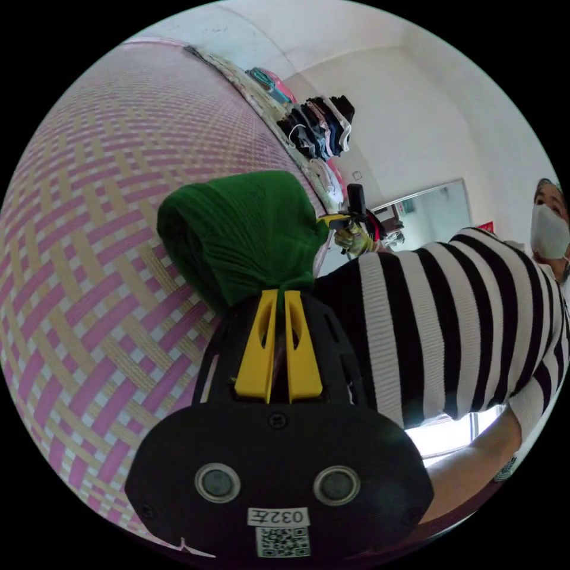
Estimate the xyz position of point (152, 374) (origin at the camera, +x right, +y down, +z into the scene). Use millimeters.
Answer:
(-103, 64, 94)

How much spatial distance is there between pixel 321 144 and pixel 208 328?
94.0 centimetres

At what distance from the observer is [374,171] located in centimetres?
136.0

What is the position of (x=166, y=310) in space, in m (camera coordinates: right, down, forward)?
(-0.101, 0.016, 0.119)

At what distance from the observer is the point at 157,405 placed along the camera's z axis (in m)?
0.09

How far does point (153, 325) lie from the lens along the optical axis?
0.11m

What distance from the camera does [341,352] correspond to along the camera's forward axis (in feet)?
0.25

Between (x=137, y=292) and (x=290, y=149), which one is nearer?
(x=137, y=292)

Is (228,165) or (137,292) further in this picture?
(228,165)

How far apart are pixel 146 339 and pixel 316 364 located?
0.12 m

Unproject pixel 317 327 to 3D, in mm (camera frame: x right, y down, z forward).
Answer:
(17, 20, 89)

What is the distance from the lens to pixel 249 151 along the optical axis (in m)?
0.32

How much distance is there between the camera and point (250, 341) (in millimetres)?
82

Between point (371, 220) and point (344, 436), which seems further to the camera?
point (371, 220)

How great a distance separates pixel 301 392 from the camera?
0.06m

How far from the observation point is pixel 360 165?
1385mm

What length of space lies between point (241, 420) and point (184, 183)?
0.784ft

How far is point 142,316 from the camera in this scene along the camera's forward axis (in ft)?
0.33

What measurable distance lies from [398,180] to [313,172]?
4.592 ft

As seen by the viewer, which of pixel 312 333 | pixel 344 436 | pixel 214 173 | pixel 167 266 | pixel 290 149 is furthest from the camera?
pixel 290 149

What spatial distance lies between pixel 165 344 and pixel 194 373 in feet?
0.12

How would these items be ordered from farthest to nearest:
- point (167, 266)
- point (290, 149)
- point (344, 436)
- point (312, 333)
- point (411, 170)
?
point (411, 170)
point (290, 149)
point (167, 266)
point (312, 333)
point (344, 436)

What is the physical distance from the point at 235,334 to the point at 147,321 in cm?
8.5
